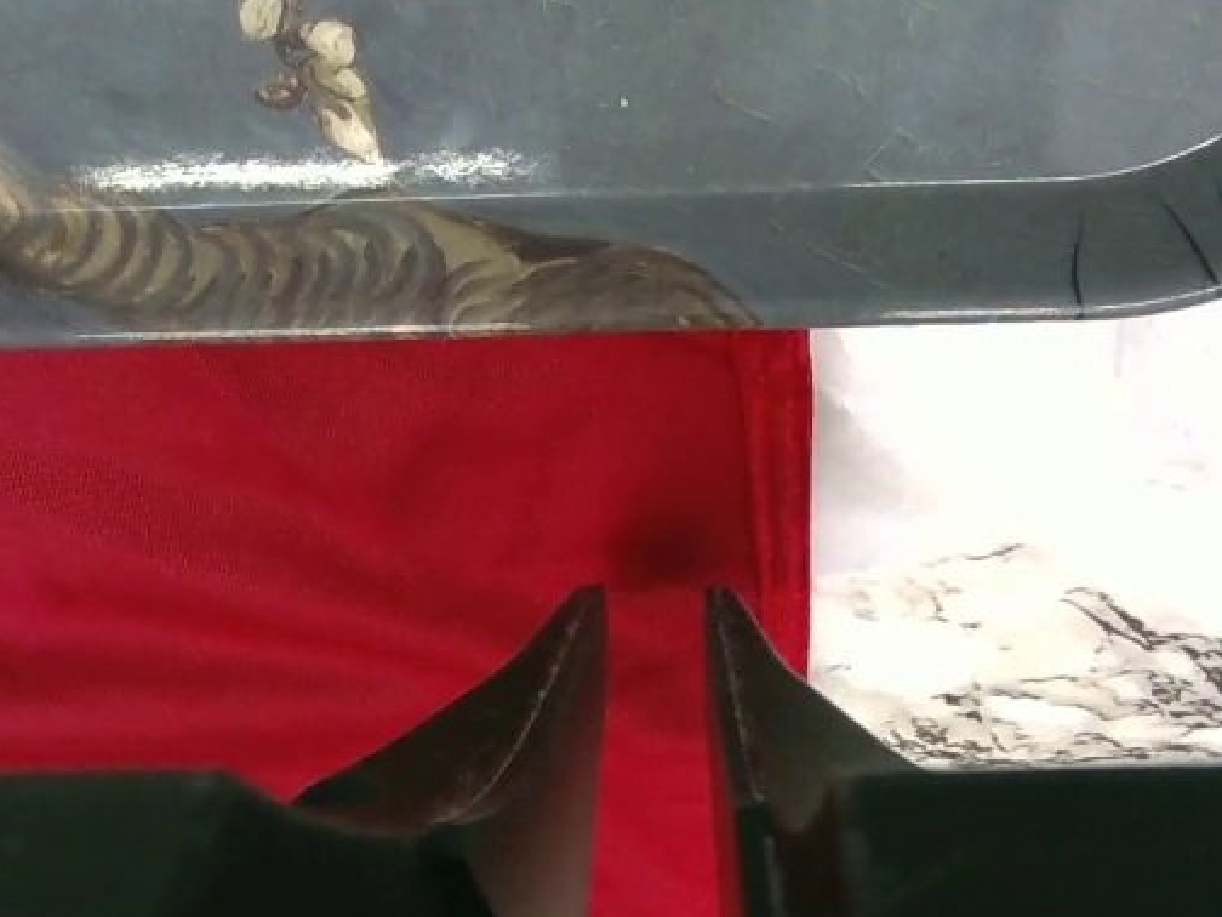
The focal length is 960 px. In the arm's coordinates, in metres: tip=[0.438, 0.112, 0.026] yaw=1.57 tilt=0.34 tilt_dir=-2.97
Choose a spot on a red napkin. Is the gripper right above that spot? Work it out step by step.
Red napkin: at (236, 559)
Spot straight below the gripper: (657, 582)
Error right in the image ≈ -0.069 m
Error up in the image ≈ 0.004 m
Image right, in the arm's axes = (cos(yaw), sin(yaw)) = (cos(1.57), sin(1.57)) = (0.001, 1.000)
Image up, in the arm's axes = (-sin(yaw), cos(yaw)) = (-1.000, 0.001)
Move = error right · image right + error up · image up = -0.069 · (0.001, 1.000) + 0.004 · (-1.000, 0.001) = (-0.004, -0.069) m
Target = tip + move = (0.438, 0.112) + (-0.004, -0.069) = (0.434, 0.043) m
Length of the move = √((-0.004)² + (-0.069)²) = 0.069 m
Lined up (within 0.02 m)? 0.069 ≥ 0.02, so no
